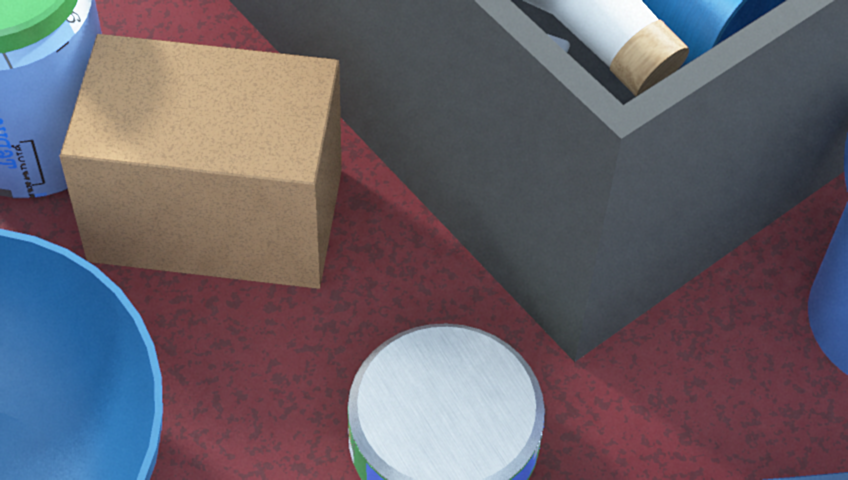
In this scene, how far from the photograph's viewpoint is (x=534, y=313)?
76.6cm

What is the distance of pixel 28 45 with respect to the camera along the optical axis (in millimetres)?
714

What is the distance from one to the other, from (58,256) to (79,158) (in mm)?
44

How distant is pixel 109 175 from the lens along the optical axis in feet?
2.36

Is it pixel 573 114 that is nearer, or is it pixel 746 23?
pixel 573 114

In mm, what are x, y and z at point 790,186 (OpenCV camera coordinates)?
(176, -26, 785)

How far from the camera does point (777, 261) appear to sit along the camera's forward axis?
79.2 cm

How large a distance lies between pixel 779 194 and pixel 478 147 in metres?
0.16

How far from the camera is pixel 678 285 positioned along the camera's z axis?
0.78 m

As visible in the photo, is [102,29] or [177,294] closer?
[177,294]

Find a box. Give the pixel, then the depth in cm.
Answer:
[205, 160], 71.1 cm

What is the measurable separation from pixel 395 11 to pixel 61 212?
20.2cm

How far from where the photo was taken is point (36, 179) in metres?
0.78

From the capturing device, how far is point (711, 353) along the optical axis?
2.501 ft

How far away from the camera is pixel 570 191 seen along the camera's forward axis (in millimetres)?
672

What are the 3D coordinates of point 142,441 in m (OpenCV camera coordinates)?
(-0.118, 0.085, 0.687)

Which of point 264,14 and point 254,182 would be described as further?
point 264,14

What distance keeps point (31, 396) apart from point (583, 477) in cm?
24.9
